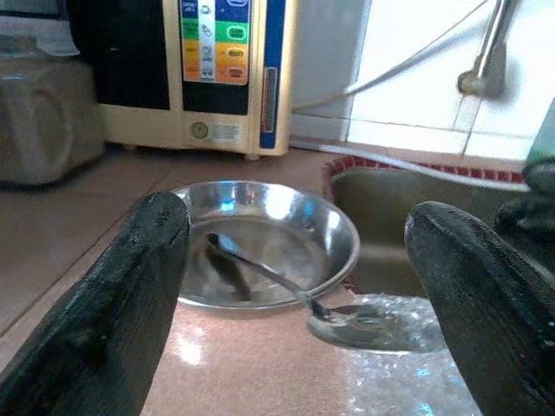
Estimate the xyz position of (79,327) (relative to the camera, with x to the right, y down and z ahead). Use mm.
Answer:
(-32, 19, 55)

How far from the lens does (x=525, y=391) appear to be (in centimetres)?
5.9

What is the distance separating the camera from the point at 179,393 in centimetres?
16.5

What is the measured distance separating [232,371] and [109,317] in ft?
0.449

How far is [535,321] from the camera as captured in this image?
0.189 feet

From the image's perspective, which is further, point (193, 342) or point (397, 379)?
point (193, 342)

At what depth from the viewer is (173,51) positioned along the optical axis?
0.350 meters

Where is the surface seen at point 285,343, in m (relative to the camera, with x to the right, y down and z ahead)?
(0.003, 0.076, 0.196)

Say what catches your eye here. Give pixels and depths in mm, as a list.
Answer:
- spoon (285, 285): 241 mm

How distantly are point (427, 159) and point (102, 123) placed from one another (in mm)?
443

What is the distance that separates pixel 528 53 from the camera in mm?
490

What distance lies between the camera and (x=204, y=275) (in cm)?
24.2

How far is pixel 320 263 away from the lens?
0.873ft

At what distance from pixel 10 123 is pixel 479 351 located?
1.148 ft

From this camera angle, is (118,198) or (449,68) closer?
(118,198)

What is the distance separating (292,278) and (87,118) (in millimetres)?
265

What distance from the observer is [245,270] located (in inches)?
9.85

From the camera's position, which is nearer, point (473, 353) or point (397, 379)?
point (473, 353)
